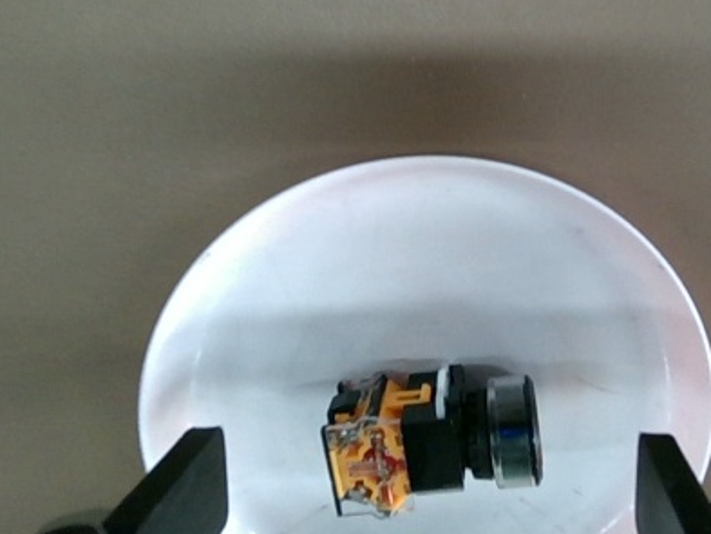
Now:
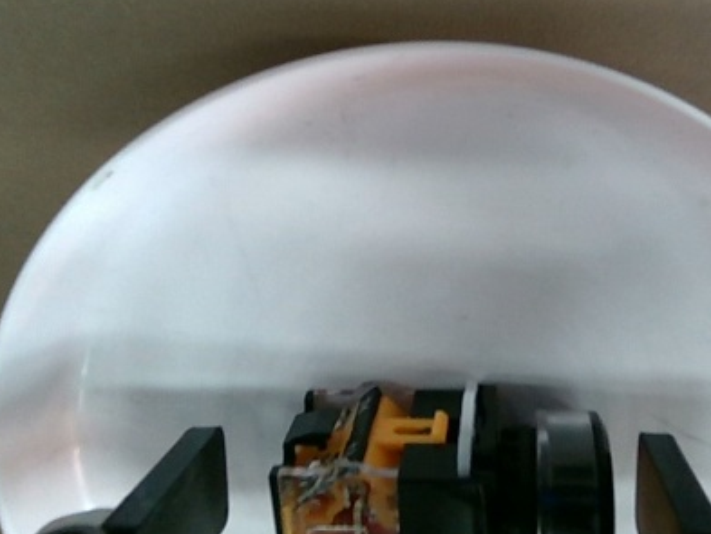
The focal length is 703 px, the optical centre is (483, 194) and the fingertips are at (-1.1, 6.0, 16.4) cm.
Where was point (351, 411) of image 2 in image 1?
[368, 391]
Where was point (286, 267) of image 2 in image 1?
[318, 300]
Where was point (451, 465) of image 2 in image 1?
[432, 413]
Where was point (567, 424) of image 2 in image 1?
[508, 385]
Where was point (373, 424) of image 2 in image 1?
[383, 396]
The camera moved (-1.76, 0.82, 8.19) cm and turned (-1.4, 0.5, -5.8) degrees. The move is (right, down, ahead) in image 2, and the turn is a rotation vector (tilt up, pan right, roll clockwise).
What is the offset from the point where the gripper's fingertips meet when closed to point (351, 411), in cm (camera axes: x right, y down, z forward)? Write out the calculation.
Match in image 1: (368, 391)
Lens distortion: small
Without the rotation = (368, 391) rotated by (1.4, -0.5, 5.8) degrees = (344, 360)
Disparity in y = 360 - 411 = -51 px
Pixels from centre = 360 - 194 = 166 px
Depth = (focal length * move down - pixels from centre * move ahead) / disparity = (703 * 0.82 - 166 * 8.19) / (-51) = (576.46 - 1359.54) / (-51) = -783.08 / (-51) = 15.4 cm
Right of the camera = (x - centre x) * depth / focal length = (351 - 483) * 15.4 / 703 = -2.9 cm
Down from the camera = (y - centre y) * depth / focal length = (411 - 194) * 15.4 / 703 = 4.8 cm
From the fingertips = (right, down, depth) - fingertips = (-2.9, 4.8, 15.4) - (-1.1, 6.0, 16.4) = (-1.8, -1.2, -1.0) cm
Would the fingertips close on that exact spot? maybe
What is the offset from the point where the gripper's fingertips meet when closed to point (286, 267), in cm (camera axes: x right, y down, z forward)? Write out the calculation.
Match in image 1: (318, 300)
Lens distortion: small, but the shift is too small to rely on once the turn is undone
Depth by eye ~ 14.7 cm
Right of the camera = (x - centre x) * depth / focal length = (286 - 483) * 14.7 / 703 = -4.1 cm
Down from the camera = (y - centre y) * depth / focal length = (267 - 194) * 14.7 / 703 = 1.5 cm
From the fingertips = (right, down, depth) - fingertips = (-4.1, 1.5, 14.7) - (-1.1, 6.0, 16.4) = (-3.0, -4.5, -1.7) cm
Would the fingertips close on that exact spot? no
